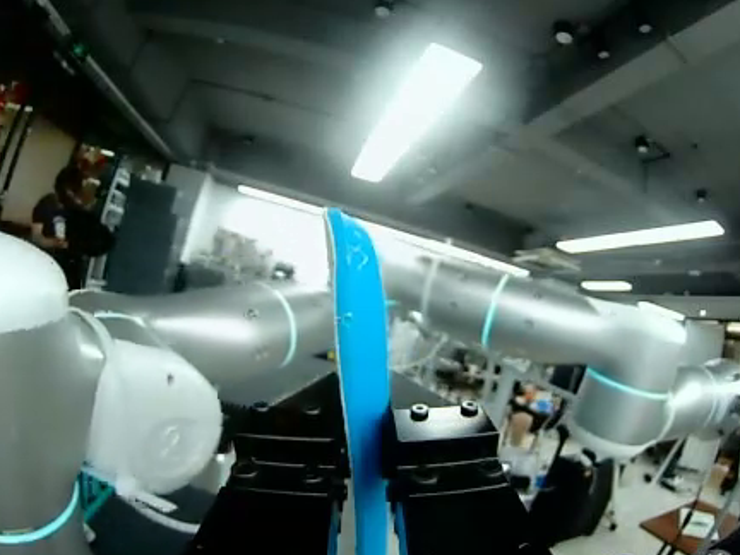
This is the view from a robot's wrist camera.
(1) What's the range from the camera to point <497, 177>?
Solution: 4.46 metres
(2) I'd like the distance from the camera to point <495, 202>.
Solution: 5.37 metres
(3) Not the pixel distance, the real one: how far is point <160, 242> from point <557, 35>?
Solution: 2.71 metres
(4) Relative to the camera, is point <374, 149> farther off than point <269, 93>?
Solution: no
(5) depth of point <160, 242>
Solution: 1.56 metres
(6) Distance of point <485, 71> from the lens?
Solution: 2.58 metres
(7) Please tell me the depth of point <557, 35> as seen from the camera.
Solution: 1.76 metres
